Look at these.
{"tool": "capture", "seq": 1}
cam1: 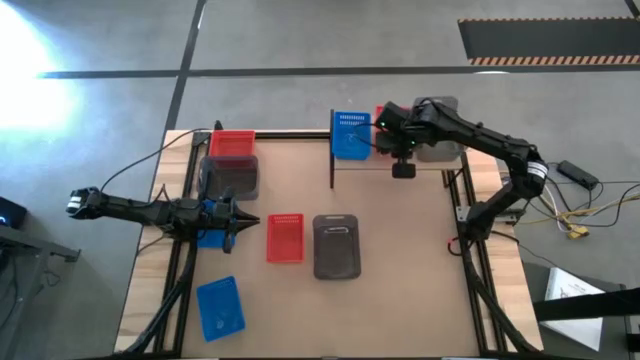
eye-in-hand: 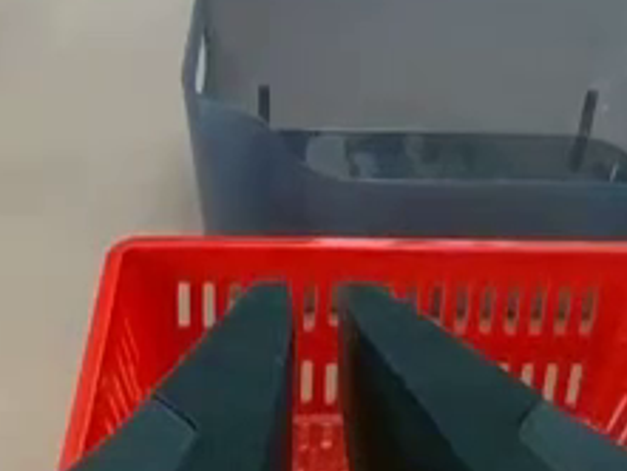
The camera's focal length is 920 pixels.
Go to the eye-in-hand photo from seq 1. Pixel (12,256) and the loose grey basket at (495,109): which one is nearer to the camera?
pixel (12,256)
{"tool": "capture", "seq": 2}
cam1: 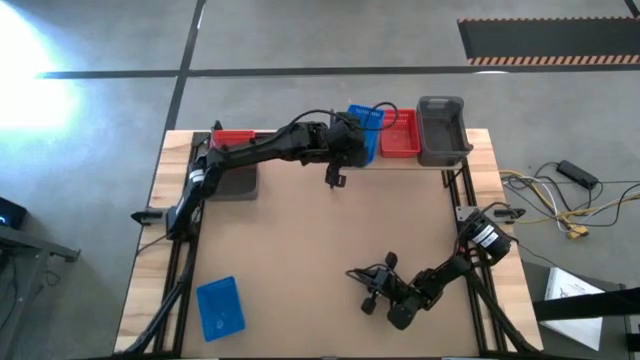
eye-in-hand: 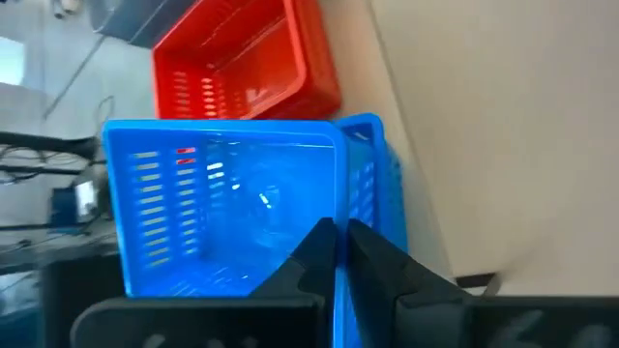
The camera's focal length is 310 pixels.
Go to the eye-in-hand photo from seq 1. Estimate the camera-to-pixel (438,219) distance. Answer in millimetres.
298 millimetres
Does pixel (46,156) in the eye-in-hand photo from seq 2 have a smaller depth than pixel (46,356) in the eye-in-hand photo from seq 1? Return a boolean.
false
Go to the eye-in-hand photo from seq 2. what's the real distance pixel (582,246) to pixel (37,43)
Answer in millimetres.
4780 millimetres
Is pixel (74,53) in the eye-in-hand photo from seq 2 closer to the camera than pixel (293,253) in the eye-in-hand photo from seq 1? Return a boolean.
false
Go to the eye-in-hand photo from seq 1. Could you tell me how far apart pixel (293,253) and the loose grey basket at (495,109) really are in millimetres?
205 millimetres
